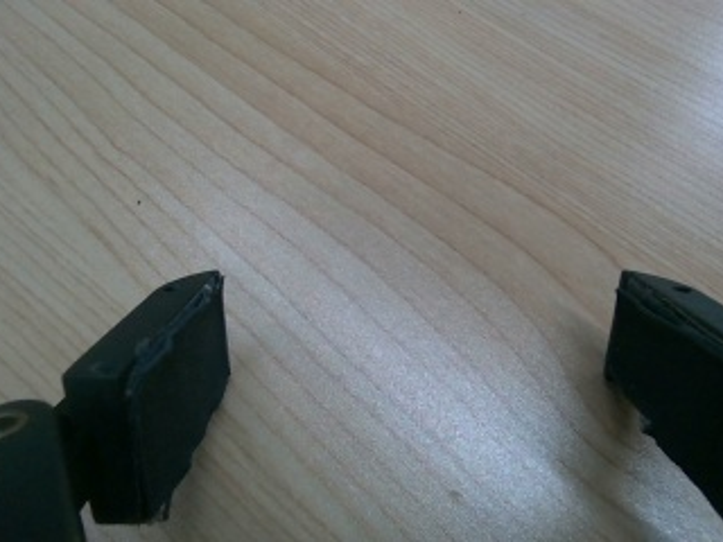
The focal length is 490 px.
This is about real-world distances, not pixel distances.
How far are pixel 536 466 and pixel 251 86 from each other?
0.409ft

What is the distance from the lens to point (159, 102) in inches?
5.65

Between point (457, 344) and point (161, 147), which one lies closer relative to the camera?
point (457, 344)

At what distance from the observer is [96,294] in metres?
0.114

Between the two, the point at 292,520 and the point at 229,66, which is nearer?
the point at 292,520

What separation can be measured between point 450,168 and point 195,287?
7.5 cm

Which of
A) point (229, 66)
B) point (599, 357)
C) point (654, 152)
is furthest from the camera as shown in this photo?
point (229, 66)

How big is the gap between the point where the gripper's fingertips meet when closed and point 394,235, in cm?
1.9

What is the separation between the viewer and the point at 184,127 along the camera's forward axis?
0.139m

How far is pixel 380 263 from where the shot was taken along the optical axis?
0.378 ft

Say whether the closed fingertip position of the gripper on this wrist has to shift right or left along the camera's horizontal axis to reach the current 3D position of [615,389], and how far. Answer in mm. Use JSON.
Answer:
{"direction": "right", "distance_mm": 41}

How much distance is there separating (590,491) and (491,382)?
2.6cm

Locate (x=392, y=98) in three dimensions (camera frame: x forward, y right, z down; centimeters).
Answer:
(14.1, 0.9, -5.0)

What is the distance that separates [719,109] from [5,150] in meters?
0.200

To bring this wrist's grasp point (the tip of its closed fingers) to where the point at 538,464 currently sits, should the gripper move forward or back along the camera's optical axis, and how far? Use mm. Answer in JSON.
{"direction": "back", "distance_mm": 19}

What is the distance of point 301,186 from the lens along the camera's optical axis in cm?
12.7

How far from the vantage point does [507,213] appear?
0.396ft

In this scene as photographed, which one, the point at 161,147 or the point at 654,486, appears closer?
the point at 654,486

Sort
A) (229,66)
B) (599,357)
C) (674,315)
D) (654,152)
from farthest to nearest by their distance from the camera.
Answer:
(229,66)
(654,152)
(599,357)
(674,315)

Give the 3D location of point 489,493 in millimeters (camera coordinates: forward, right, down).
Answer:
(91, 24, 42)

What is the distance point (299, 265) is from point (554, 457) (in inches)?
2.67

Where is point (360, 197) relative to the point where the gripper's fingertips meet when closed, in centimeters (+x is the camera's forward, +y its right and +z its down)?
(1.3, -1.2, -2.7)

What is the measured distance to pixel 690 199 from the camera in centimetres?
12.1

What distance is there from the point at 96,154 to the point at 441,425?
0.376 feet

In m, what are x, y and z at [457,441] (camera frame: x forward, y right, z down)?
(0.095, 0.019, 0.033)

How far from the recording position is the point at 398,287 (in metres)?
0.112

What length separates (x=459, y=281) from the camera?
0.368 feet
